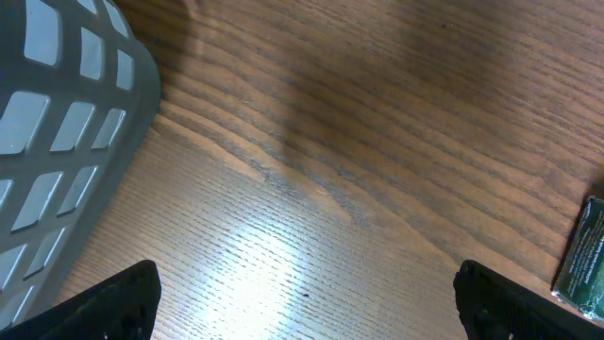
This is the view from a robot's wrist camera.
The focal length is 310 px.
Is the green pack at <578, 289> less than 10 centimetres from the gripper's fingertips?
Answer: No.
